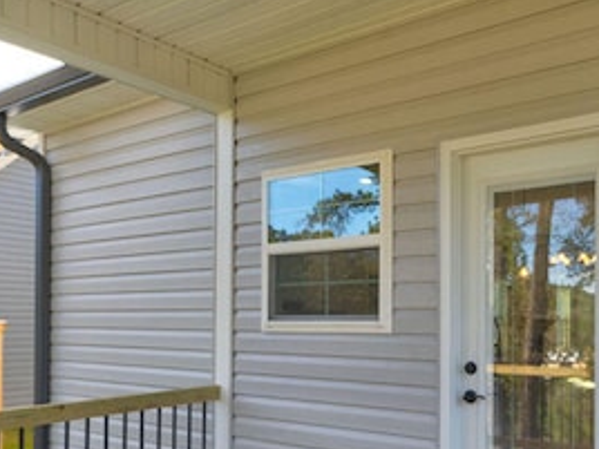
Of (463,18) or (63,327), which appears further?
(63,327)

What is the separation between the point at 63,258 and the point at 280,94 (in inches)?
99.3

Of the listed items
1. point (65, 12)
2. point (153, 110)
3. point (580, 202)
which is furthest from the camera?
point (153, 110)

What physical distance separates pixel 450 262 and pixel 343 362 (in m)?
0.81

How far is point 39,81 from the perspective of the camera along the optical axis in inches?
176

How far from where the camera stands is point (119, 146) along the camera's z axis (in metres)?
4.85

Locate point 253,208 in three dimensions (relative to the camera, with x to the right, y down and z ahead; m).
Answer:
(-0.23, -0.07, 3.69)

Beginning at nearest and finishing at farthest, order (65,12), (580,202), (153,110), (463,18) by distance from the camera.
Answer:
(580,202), (463,18), (65,12), (153,110)

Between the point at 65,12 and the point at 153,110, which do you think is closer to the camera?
the point at 65,12

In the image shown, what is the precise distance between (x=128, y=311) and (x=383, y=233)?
2316mm

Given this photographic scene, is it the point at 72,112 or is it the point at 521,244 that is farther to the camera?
the point at 72,112

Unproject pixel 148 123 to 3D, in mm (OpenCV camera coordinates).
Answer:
(-971, -652, 4667)

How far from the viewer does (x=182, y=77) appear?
146 inches

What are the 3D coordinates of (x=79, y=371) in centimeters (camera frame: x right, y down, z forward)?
(-162, 117, 492)

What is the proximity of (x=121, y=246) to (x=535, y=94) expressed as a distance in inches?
127

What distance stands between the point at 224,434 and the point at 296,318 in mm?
868

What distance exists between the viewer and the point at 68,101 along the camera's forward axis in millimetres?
4748

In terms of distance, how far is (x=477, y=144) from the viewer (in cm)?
264

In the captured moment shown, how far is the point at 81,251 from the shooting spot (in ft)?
16.5

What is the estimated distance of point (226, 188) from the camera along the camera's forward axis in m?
3.85

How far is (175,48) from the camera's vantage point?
3.68 meters

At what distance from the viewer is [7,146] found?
5104 mm

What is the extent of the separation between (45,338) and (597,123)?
4.50 meters
